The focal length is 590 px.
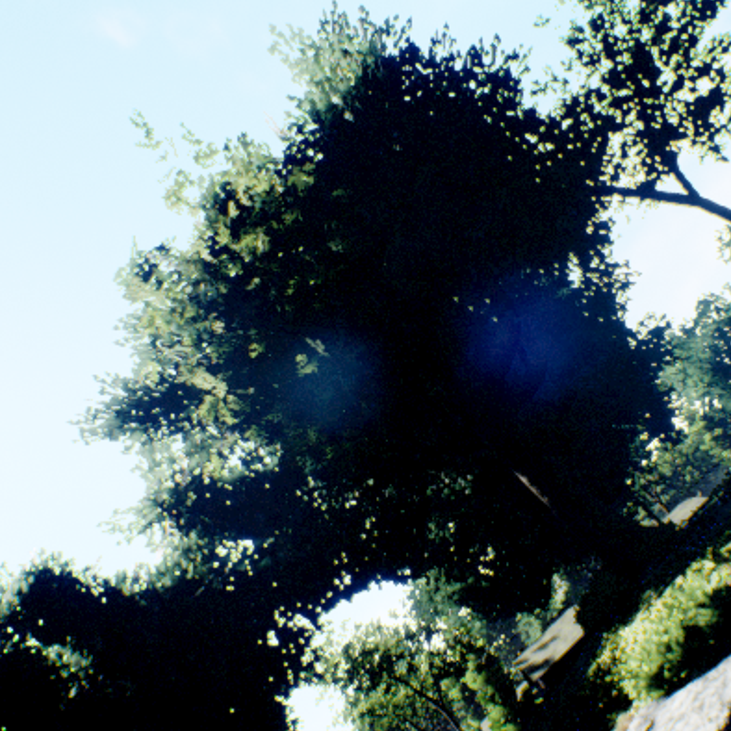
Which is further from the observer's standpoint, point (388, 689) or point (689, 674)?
point (388, 689)

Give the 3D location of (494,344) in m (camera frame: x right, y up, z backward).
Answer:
(6.71, 1.14, -30.10)

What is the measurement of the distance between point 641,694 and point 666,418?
118ft

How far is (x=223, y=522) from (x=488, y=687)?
1850 inches

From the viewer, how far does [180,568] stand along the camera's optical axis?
108ft

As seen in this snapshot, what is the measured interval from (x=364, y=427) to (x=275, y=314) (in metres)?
7.64

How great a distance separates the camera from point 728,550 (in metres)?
12.7

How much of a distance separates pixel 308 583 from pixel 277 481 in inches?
202

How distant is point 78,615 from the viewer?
1253 inches

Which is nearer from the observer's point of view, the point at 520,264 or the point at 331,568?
the point at 331,568

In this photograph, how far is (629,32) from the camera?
79.2 ft

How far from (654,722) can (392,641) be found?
5006cm

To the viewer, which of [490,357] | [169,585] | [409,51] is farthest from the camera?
[169,585]

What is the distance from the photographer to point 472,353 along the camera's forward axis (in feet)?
113

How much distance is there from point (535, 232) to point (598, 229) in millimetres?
5655

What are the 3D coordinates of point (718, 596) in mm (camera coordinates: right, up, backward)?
(6695, -4354, -10747)

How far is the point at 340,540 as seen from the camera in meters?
27.7

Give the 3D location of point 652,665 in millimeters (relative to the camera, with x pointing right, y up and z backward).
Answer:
(5403, -5615, -10807)

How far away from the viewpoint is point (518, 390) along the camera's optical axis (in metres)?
31.6

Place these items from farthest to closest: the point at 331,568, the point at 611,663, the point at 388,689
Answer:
1. the point at 388,689
2. the point at 331,568
3. the point at 611,663

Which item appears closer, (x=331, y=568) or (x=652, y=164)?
(x=652, y=164)

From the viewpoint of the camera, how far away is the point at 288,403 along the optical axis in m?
33.7

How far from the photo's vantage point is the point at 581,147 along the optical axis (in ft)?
90.3
